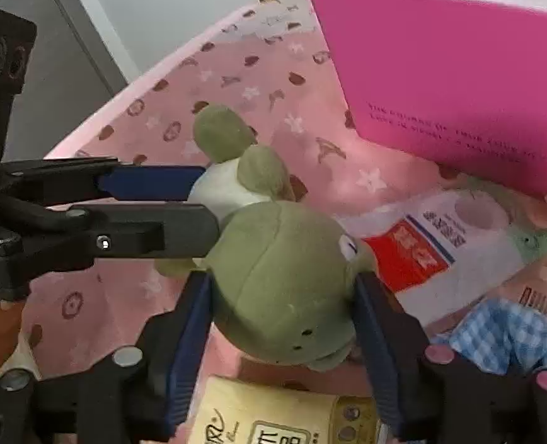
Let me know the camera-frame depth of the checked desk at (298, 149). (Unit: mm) I can't tell, because I don't see any checked desk.
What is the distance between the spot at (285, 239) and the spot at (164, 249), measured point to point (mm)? Roughly 43 mm.
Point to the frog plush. (283, 286)
